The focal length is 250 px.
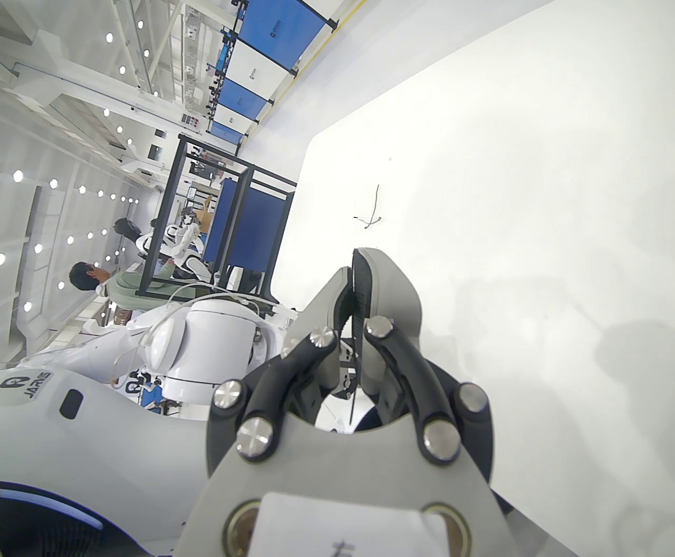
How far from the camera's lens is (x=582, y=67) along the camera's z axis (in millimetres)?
261

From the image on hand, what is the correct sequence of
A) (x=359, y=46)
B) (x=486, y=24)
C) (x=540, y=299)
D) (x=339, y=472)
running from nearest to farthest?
1. (x=339, y=472)
2. (x=540, y=299)
3. (x=486, y=24)
4. (x=359, y=46)

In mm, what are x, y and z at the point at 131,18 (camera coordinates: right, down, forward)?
(-3490, -4071, 3625)

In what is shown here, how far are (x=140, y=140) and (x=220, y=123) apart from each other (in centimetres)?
174.9

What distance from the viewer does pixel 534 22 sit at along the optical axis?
314 mm

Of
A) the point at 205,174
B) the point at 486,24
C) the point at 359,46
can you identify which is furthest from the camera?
the point at 205,174

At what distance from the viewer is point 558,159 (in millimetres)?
269

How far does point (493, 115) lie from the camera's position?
1.127ft

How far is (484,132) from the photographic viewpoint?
35.0 centimetres

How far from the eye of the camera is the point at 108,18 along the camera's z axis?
351.0 centimetres

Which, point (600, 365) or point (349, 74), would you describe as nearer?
point (600, 365)

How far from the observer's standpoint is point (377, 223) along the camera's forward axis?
1.628ft

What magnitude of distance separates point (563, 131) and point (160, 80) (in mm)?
7036

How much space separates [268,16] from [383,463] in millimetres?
4560

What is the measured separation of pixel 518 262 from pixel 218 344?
0.332 m

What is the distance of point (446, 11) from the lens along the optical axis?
1.518 metres

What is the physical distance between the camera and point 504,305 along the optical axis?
282mm

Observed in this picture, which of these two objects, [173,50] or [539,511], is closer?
[539,511]

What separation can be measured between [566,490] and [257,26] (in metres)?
4.727

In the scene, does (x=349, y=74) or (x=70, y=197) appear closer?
(x=349, y=74)

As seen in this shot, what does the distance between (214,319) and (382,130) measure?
0.513m

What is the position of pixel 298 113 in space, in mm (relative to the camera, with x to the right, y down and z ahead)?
(-616, -2105, 3403)

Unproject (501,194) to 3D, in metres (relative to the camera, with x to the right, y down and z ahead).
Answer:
(0.197, -0.092, 0.314)
